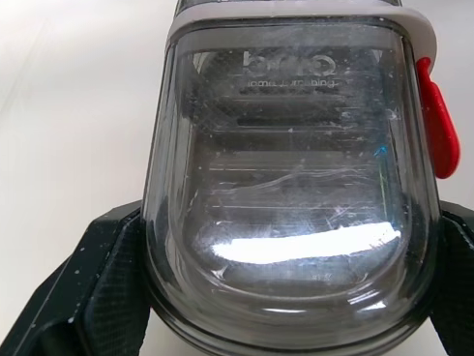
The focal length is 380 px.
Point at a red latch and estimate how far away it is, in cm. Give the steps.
Position in the image: (445, 150)
Opposite edges: (426, 58), (450, 175)
Size in the image = sqrt((450 - 426)^2 + (175 - 58)^2) = 119 px
Real size ≈ 3.2 cm
Distance = focal length * real size / size in the image = 380 * 3.2 / 119 = 10.2 cm
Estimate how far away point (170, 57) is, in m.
0.100
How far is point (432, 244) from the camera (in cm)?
7.6
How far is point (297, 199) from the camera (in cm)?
8.1
